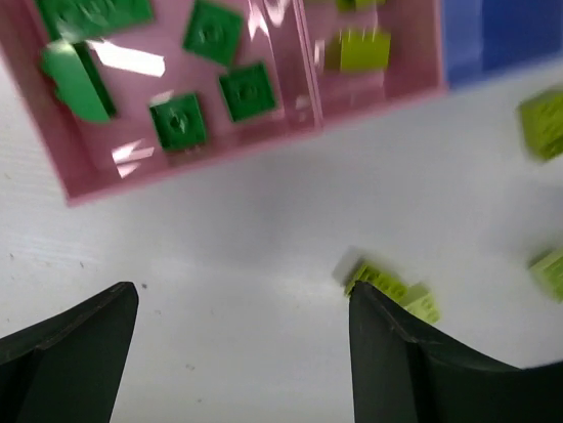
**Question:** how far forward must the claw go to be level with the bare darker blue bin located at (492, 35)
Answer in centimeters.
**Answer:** 20.6 centimeters

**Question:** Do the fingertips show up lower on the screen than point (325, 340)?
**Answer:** no

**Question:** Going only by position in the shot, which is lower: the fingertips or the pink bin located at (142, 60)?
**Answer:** the fingertips

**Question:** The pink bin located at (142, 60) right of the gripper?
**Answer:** no

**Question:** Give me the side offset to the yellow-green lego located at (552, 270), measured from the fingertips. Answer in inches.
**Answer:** right 10.8 inches

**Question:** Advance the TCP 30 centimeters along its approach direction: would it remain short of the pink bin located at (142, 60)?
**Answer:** no

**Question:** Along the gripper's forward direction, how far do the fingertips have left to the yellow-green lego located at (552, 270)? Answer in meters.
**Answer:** 0.126 meters

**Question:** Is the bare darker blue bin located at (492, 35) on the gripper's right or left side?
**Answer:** right

